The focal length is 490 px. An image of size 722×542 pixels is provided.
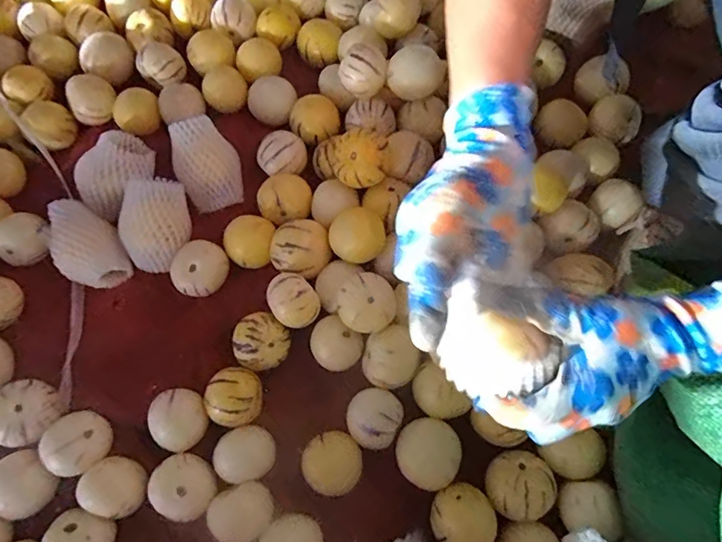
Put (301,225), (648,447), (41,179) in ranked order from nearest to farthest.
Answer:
(648,447) → (301,225) → (41,179)

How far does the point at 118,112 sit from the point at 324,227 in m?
0.288

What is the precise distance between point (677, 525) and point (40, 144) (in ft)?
2.358

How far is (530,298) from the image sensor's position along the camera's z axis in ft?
0.963

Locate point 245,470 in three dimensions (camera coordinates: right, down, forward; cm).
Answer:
(-10.5, 18.2, 44.3)

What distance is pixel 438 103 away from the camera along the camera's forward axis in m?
0.532

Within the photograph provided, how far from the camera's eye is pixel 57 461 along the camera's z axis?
435mm

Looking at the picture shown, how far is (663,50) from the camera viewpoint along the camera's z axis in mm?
539

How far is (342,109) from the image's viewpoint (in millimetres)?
562

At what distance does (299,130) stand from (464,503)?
0.409 meters

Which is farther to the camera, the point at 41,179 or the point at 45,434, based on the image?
the point at 41,179

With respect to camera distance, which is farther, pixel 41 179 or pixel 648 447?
pixel 41 179

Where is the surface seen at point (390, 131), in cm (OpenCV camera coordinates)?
(3.3, -15.5, 54.1)

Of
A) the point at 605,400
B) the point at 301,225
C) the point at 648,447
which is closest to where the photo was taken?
the point at 605,400

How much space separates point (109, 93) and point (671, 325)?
23.54 inches

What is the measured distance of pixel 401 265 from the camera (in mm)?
280

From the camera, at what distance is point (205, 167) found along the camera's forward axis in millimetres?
524

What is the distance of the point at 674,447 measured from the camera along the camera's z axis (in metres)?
0.398

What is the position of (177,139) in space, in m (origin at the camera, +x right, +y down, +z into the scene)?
(-0.195, -0.140, 0.519)

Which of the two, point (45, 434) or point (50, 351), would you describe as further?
point (50, 351)

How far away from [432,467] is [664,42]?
1.690 feet

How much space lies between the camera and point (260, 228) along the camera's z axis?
50.8 cm

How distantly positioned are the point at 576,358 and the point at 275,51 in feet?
1.644
